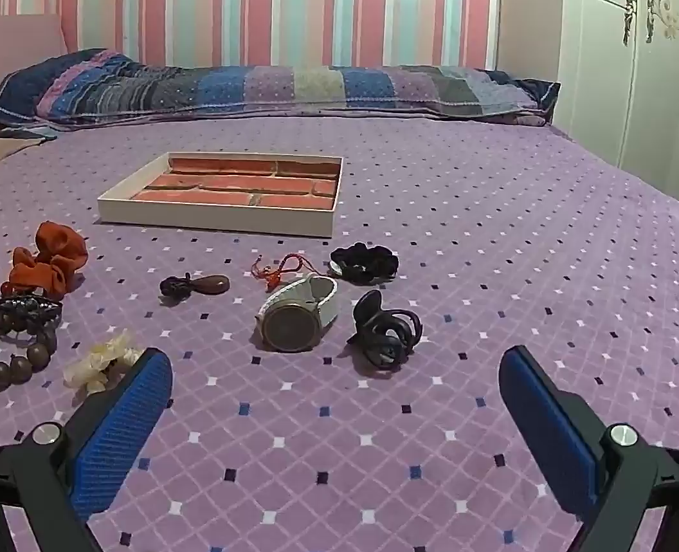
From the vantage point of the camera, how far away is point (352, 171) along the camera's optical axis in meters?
0.694

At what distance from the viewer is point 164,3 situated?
1443 mm

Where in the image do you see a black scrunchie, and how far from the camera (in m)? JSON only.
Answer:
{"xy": [364, 262], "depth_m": 0.418}

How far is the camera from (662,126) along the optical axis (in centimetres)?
125.5

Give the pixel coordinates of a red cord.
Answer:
[281, 269]

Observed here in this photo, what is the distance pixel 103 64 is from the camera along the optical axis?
54.38 inches

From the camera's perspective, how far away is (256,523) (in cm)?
18.2

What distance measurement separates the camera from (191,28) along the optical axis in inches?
60.29

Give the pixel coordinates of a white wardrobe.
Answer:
(654, 43)

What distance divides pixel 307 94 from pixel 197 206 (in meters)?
0.864

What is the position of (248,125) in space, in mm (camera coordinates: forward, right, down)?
(1053, -259, -426)

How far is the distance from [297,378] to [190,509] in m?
0.122

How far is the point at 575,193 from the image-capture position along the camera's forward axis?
2.120ft

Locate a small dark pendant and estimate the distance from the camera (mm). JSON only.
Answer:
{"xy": [194, 285], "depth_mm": 357}

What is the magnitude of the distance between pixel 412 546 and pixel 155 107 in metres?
1.341

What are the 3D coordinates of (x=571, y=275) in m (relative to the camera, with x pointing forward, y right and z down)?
(0.405, 0.268, 0.004)

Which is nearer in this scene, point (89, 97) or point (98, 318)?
point (98, 318)

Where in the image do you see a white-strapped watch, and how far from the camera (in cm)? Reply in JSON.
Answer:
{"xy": [297, 316], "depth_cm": 29.4}

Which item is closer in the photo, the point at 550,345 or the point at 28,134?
the point at 550,345

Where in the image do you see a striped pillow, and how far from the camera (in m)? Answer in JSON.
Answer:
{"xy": [268, 91], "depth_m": 1.158}

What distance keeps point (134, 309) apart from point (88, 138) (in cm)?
94.7

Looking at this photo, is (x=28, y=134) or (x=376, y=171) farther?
(x=28, y=134)

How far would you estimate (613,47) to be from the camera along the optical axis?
1099mm
